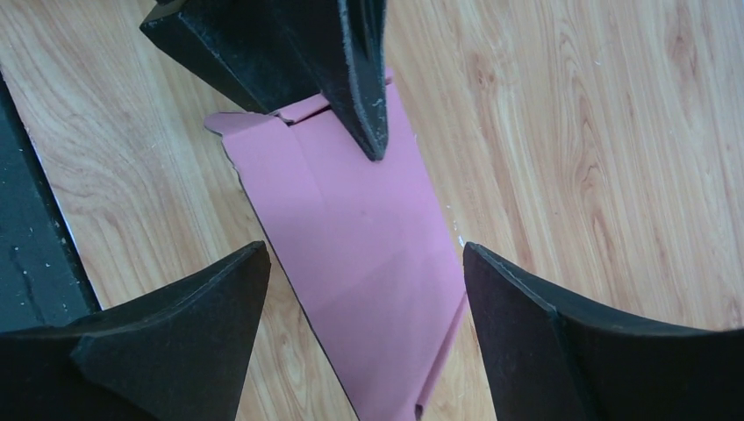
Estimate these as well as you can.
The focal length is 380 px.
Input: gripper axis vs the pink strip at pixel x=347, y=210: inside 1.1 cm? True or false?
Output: false
